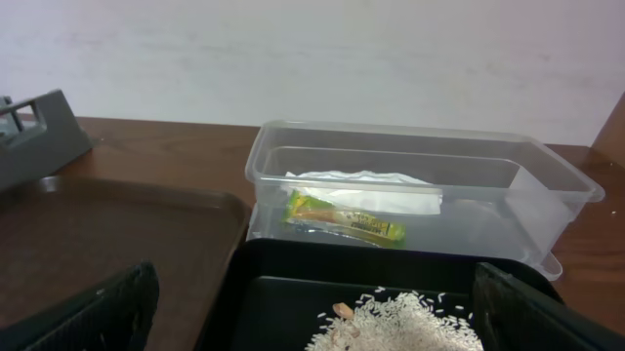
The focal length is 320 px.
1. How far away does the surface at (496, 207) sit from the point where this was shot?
About 28.7 cm.
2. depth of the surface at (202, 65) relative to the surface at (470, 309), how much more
About 28.1 cm.
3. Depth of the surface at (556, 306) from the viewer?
About 6.7 cm.
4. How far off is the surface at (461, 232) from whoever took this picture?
About 32.1 cm.
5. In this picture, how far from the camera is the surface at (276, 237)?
About 34.6 cm.
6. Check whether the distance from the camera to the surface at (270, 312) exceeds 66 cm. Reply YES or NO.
NO.
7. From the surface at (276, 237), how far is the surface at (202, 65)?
About 37.9 cm.
